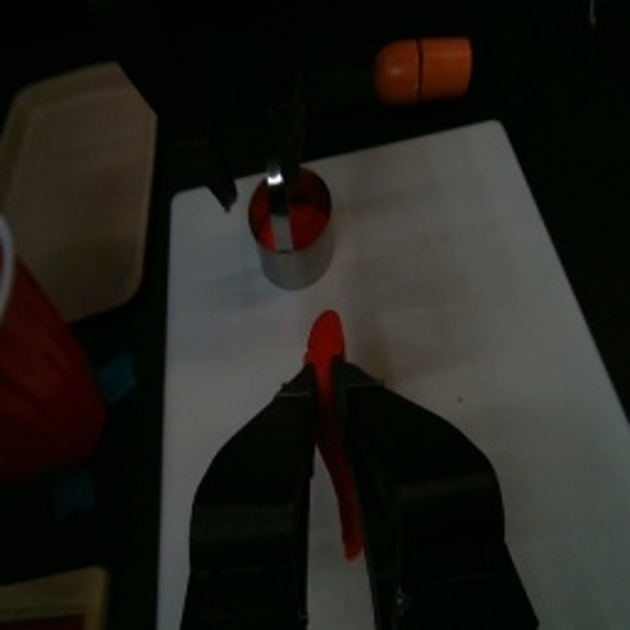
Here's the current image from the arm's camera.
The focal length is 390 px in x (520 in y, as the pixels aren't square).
Under 80 cm from the camera, the spot at pixel (141, 124)?
=> Yes.
Find out if the spot at pixel (439, 422) is farther than 6.3 cm from the camera
=> Yes.
Camera-wise, the spot at pixel (134, 579) or the spot at pixel (323, 92), which is closer?
=> The spot at pixel (134, 579).
Compare the depth of the spot at pixel (82, 92) and the spot at pixel (486, 131). Which is farther?
=> The spot at pixel (82, 92).
depth of the spot at pixel (203, 577)
Measure in centimetres.
=> Around 6.9 cm.
